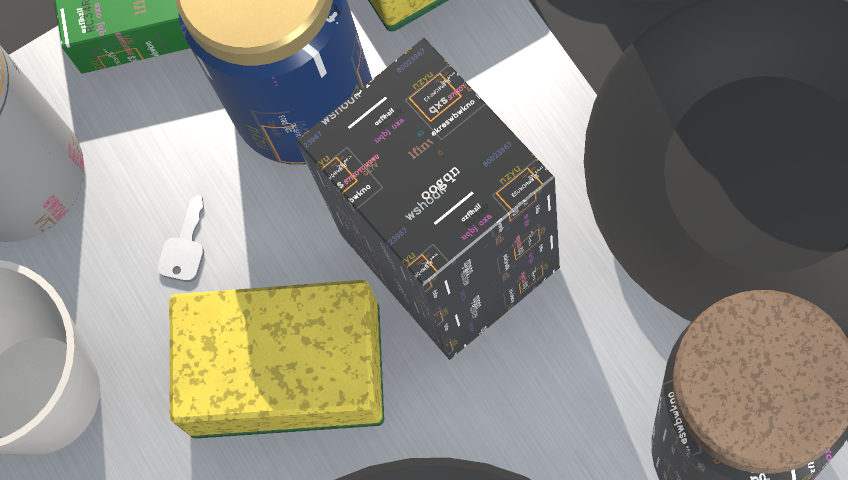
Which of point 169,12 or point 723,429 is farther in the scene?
point 169,12

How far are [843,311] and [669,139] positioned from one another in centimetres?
11.0

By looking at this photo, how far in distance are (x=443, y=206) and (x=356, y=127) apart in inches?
1.83

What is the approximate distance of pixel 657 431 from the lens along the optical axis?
633 mm

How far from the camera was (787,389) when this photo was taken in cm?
55.1

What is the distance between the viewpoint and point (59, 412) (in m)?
0.657

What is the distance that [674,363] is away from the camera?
57.5cm

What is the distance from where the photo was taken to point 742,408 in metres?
0.550

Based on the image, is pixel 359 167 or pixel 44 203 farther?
pixel 44 203

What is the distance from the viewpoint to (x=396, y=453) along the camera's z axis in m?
0.703

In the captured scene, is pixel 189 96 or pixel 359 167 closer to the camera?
pixel 359 167

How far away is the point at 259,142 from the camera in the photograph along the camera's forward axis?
2.371 ft

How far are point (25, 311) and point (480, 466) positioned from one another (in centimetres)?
22.5

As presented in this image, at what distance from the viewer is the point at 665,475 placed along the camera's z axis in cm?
65.6

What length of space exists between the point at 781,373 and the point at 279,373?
22.1cm

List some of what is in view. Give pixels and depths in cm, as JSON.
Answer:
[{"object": "box", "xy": [436, 196], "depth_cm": 60.6}, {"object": "sponge", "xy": [275, 359], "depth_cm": 68.0}]

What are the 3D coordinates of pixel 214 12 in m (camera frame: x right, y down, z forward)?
(-0.082, -0.089, 0.633)

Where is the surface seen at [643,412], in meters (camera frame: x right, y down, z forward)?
(0.094, 0.074, 0.698)
